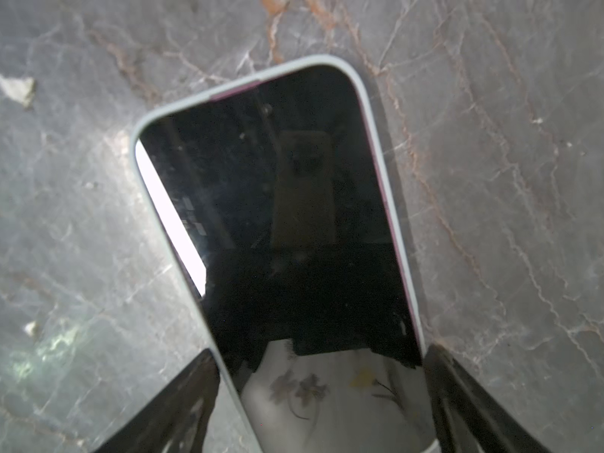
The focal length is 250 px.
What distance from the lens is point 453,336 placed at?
10.7 centimetres

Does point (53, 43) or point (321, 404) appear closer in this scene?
point (53, 43)

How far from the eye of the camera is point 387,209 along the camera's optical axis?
0.308 feet

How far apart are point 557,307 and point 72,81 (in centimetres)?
20.1

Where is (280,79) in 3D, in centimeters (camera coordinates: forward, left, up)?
(8.6, 0.7, 4.7)

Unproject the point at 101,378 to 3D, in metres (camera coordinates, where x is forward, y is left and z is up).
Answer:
(0.110, 0.079, -0.056)

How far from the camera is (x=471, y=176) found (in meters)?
0.092

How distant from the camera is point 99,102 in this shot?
0.088m

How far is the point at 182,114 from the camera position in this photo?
0.088 meters

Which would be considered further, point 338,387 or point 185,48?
point 338,387

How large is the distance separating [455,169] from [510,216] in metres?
0.030

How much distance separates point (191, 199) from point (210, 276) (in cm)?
2.8

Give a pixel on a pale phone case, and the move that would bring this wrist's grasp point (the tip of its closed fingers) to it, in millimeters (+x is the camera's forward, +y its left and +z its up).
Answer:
(313, 61), offset (-11, 2, 99)

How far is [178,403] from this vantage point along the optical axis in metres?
0.076

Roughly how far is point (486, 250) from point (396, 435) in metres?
0.087

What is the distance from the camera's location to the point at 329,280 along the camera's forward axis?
0.098 meters

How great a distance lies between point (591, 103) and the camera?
86mm
